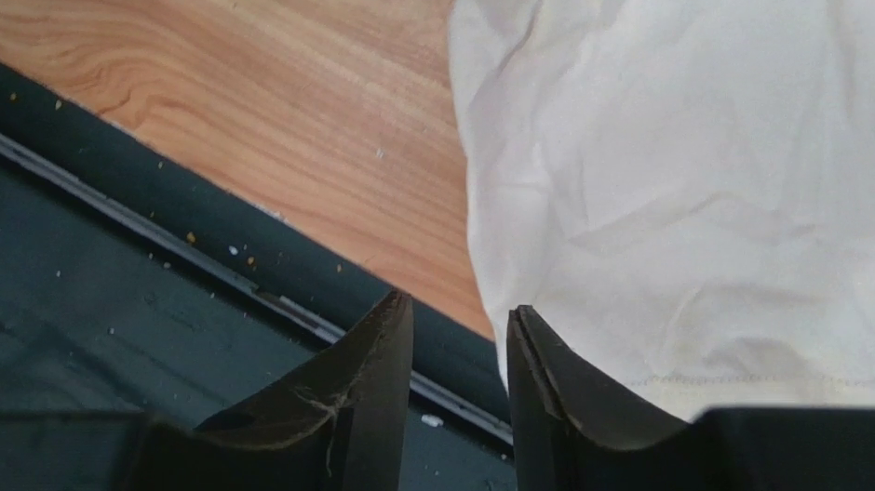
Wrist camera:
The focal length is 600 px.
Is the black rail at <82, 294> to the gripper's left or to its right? Left
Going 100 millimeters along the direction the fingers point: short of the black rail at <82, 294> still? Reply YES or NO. NO
